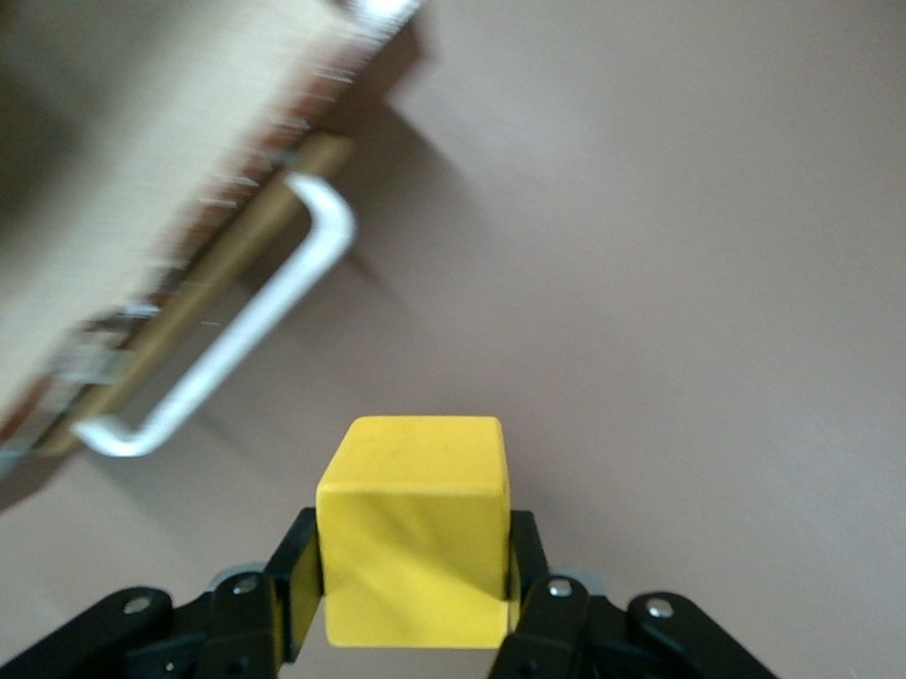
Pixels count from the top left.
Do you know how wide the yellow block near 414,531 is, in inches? Roughly 1.9 inches.
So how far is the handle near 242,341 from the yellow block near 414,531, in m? Around 0.132 meters, point to point.
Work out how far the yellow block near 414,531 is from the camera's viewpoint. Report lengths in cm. 13.9 centimeters from the camera.
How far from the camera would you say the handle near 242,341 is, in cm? About 23.2 centimeters from the camera.
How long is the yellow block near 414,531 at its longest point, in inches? It's 2.7 inches long.
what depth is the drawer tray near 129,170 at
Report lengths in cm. Around 27.4 centimeters.
